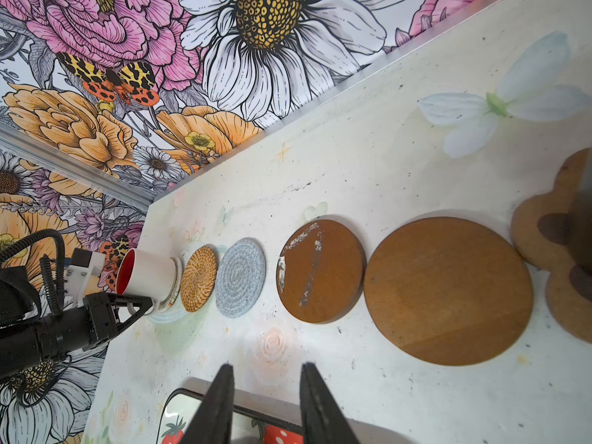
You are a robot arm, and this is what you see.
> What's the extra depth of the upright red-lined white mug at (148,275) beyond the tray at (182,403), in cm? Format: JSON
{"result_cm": 8.2}
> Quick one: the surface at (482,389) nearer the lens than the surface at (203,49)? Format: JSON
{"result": true}
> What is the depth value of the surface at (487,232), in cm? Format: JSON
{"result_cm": 20.5}
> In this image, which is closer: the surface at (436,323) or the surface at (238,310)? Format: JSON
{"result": "surface at (436,323)"}
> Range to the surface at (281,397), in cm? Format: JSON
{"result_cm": 25.8}
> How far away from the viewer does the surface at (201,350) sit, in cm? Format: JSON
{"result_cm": 35.5}
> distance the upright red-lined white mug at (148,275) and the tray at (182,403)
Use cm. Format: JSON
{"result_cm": 19.9}
